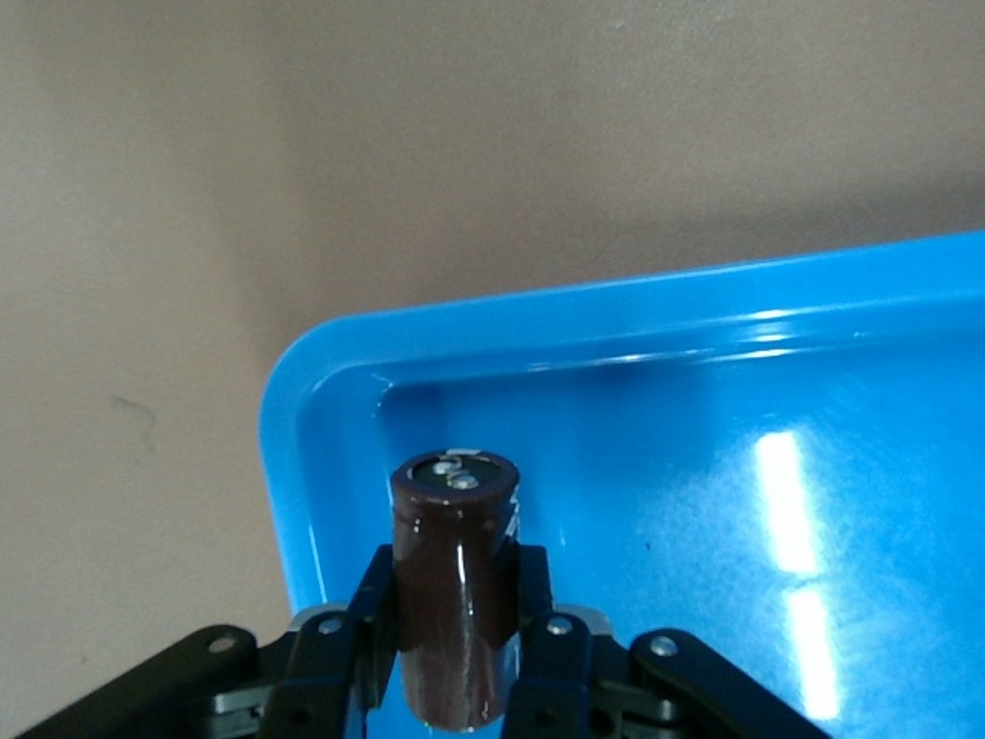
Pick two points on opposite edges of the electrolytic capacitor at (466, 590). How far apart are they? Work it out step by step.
Physical span ≈ 2.8 cm
Endpoints: (395, 591), (519, 590)
Span in pixels = sqrt((519 - 395)^2 + (591 - 590)^2) = 124 px
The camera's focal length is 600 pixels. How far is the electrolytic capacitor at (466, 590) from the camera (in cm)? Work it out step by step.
Distance from the camera = focal length * physical span / span in pixels = 600 * 2.8 / 124 = 13.5 cm
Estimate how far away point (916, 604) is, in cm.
16.1
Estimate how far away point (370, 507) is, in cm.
19.2
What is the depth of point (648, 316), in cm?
13.8
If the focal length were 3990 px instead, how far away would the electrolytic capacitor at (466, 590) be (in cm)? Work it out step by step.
Distance from the camera = focal length * physical span / span in pixels = 3990 * 2.8 / 124 = 90.1 cm
